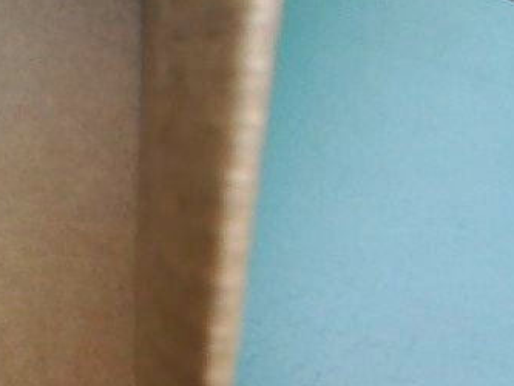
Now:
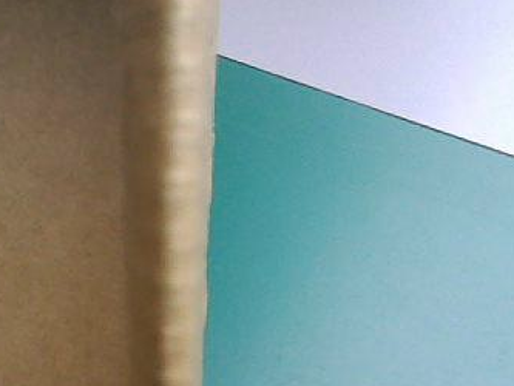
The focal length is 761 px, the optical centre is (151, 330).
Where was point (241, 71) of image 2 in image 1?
out of view
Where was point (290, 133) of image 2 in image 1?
out of view
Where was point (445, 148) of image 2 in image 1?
out of view
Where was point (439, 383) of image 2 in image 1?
[387, 271]
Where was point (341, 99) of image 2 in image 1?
out of view
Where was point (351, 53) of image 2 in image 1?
out of view
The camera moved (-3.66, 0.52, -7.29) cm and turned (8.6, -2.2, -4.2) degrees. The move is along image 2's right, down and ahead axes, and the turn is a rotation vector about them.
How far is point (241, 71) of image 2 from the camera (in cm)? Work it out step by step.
Match in image 1: out of view, so can't triangulate
Estimated depth ≈ 57.5 cm
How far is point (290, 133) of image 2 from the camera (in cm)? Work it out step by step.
Match in image 1: out of view, so can't triangulate
Estimated depth ≈ 54.2 cm
